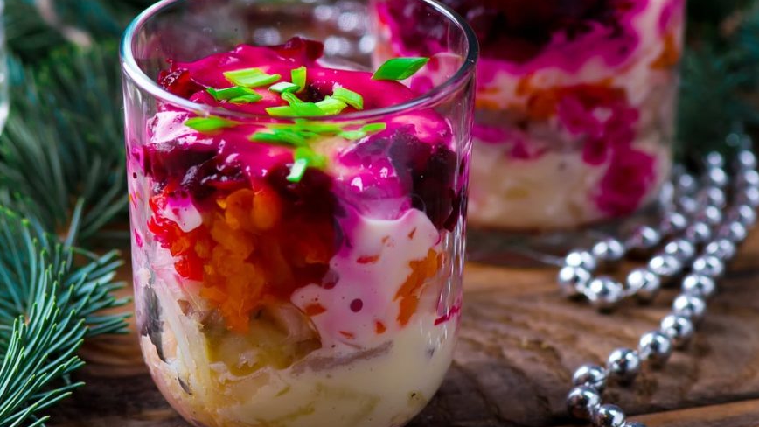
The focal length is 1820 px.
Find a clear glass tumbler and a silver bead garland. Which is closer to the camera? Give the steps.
Clear glass tumbler: pixel (296, 205), depth ≈ 38.3 cm
Silver bead garland: pixel (665, 259), depth ≈ 49.7 cm
Depths: 38.3 < 49.7
Closer: clear glass tumbler
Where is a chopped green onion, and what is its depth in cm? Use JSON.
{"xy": [400, 67], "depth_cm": 41.9}
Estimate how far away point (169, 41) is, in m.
0.435
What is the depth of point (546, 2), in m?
0.472
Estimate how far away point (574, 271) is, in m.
0.487
